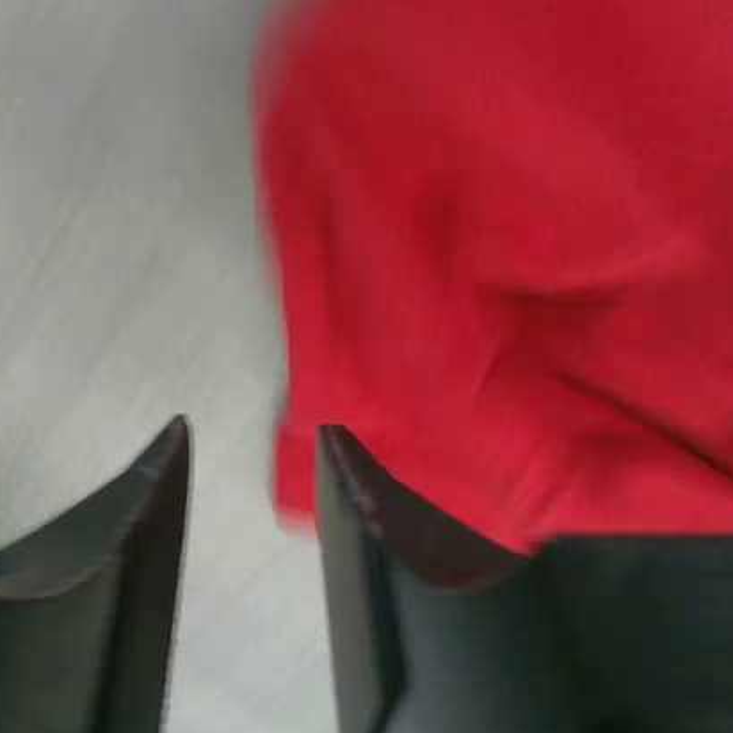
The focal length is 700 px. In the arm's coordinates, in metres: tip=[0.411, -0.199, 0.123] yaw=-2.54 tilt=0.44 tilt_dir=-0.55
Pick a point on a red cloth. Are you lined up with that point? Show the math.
Red cloth: pixel (550, 134)
Going straight down, the gripper lands at: (314, 270)
Error right in the picture ≈ 0.066 m
Error up in the picture ≈ 0.047 m
Picture right, in the arm's axes = (cos(yaw), sin(yaw)) = (cos(-2.54), sin(-2.54)) = (-0.824, -0.566)
Picture up, in the arm's axes = (-sin(yaw), cos(yaw)) = (0.566, -0.824)
Move = error right × picture right + error up × picture up = 0.066 × (-0.824, -0.566) + 0.047 × (0.566, -0.824) = (-0.028, -0.076) m
Goal = tip + move = (0.411, -0.199) + (-0.028, -0.076) = (0.383, -0.275) m
Distance to move = √((-0.028)² + (-0.076)²) = 0.081 m
Lined up (within 0.02 m)? 0.081 ≥ 0.02, so no
